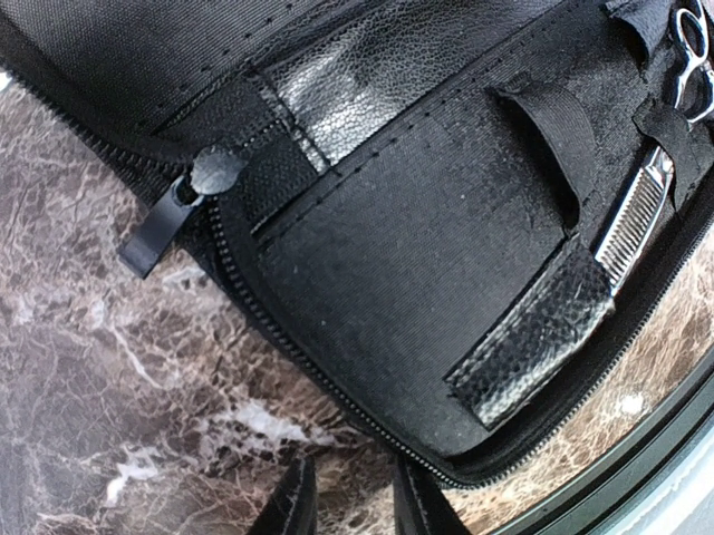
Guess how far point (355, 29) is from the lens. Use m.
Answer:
0.073 m
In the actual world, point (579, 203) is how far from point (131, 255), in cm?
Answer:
10.9 cm
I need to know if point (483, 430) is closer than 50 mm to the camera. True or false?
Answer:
false
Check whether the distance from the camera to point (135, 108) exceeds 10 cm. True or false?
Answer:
false
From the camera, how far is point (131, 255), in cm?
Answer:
7.7 cm
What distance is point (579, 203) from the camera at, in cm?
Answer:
8.5 cm
